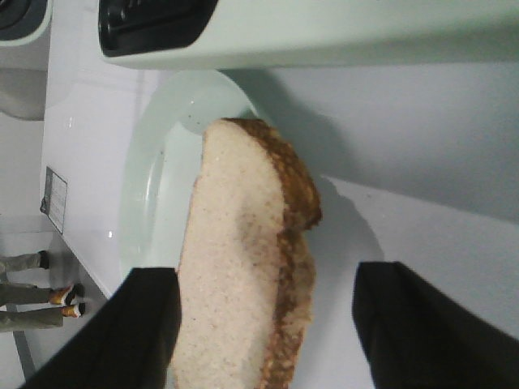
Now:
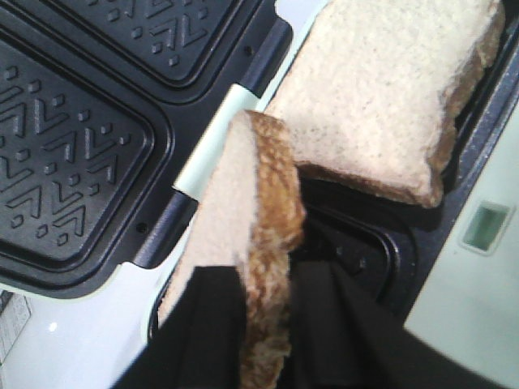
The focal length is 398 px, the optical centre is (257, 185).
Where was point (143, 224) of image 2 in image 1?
out of view
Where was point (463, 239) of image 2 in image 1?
out of view
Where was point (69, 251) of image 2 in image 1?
out of view
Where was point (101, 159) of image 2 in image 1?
out of view
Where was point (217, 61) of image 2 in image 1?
out of view
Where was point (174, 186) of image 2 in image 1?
out of view
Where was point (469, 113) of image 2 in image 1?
out of view
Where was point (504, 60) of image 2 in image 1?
out of view
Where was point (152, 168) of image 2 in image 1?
out of view
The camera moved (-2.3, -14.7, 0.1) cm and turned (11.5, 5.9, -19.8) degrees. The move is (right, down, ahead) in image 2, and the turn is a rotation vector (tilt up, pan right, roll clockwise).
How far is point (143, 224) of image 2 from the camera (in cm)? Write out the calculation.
In image 1: out of view, so can't triangulate
Depth by eye ~ 24.0 cm
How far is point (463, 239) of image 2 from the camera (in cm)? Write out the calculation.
In image 1: out of view, so can't triangulate
Depth by eye ~ 14.1 cm
